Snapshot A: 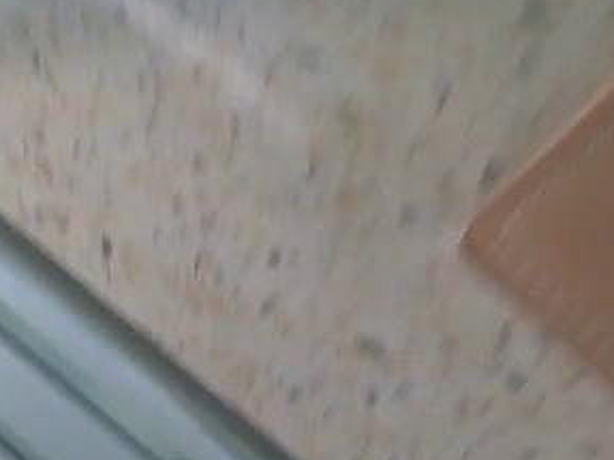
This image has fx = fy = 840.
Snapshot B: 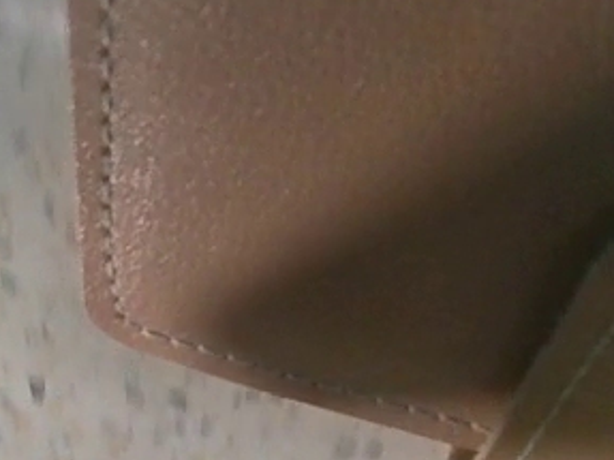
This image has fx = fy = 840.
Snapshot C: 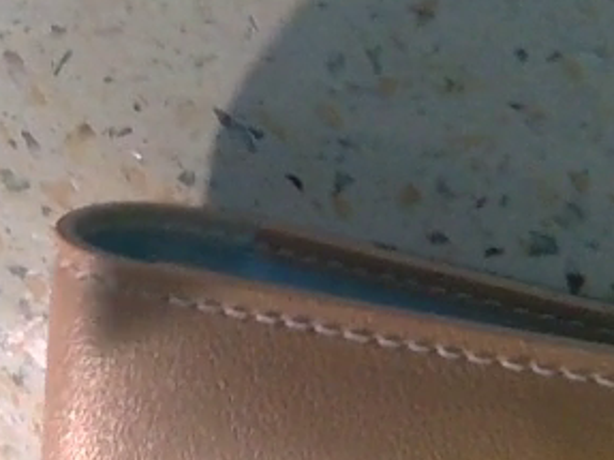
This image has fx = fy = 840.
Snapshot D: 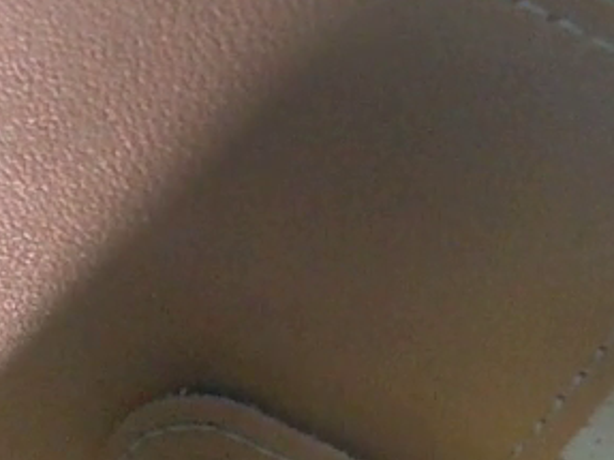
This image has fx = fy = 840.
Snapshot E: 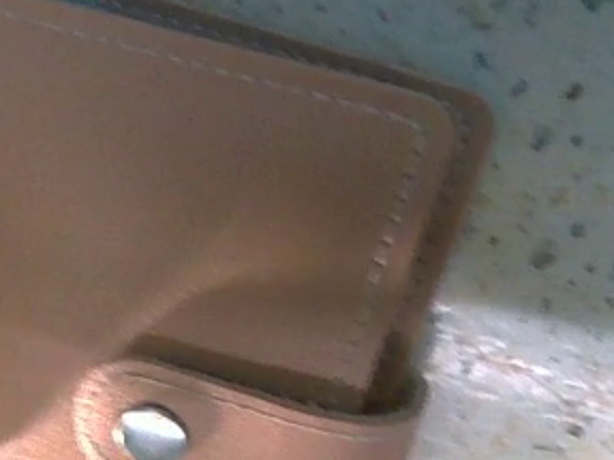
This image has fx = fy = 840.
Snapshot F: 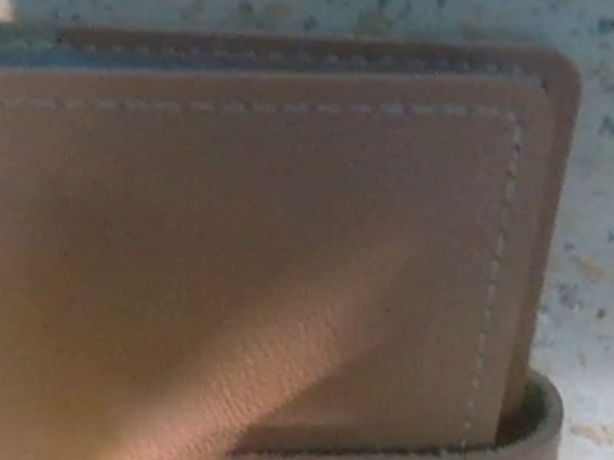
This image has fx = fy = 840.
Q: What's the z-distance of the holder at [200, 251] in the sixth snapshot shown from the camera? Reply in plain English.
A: The distance from the camera to the holder at [200, 251] in the sixth snapshot shown comes out to 3.5 inches.
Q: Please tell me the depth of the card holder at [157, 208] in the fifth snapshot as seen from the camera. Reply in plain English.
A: The estimated depth of the card holder at [157, 208] in the fifth snapshot from the camera is 4.2 inches.
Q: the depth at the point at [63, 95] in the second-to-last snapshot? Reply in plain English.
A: The camera sees the point at [63, 95] in the second-to-last snapshot at a depth of 4.1 inches.
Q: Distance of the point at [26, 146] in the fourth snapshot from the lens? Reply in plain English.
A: Relative to the camera, the point at [26, 146] in the fourth snapshot sits at a depth of 2.7 inches.
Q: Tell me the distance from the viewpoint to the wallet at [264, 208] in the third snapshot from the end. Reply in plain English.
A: The wallet at [264, 208] in the third snapshot from the end has a depth from the camera of 2.7 inches.
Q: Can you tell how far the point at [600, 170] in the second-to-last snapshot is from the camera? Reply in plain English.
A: Seen from the camera, the point at [600, 170] in the second-to-last snapshot lies at a depth of 4.4 inches.
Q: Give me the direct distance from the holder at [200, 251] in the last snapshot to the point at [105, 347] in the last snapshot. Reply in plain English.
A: In the real scene, the holder at [200, 251] in the last snapshot and the point at [105, 347] in the last snapshot are separated by 0.6 inches, point to point.
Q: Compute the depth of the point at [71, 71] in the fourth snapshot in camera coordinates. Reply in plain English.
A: Relative to the camera, the point at [71, 71] in the fourth snapshot sits at a depth of 2.6 inches.
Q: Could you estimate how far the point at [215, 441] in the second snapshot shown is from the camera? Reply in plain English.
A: The distance from the camera to the point at [215, 441] in the second snapshot shown is 4.3 inches.
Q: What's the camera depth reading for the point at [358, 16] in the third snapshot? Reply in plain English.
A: The depth of the point at [358, 16] in the third snapshot is 3.7 inches.
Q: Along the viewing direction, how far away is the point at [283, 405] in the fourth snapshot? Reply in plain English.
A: In camera coordinates, the point at [283, 405] in the fourth snapshot has a depth of 3.0 inches.
